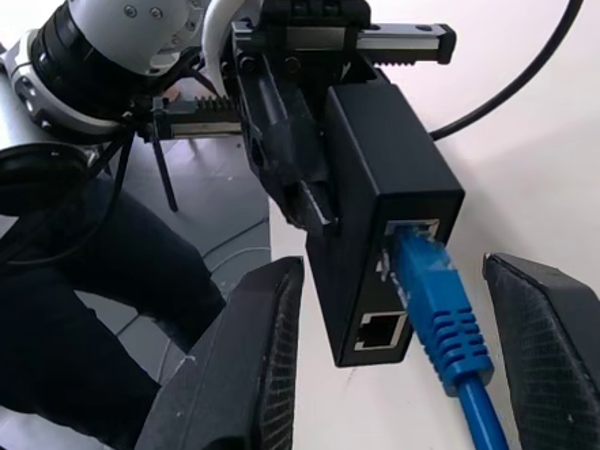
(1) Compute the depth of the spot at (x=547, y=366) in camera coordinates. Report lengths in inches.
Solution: 3 inches
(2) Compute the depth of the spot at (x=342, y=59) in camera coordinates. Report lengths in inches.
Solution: 6 inches
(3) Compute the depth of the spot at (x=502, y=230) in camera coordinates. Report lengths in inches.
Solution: 10 inches
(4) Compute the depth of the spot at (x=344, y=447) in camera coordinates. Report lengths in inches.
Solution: 8 inches
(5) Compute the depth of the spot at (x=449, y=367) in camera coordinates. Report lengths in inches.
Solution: 3 inches
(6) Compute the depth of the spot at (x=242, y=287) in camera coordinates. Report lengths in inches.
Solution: 3 inches
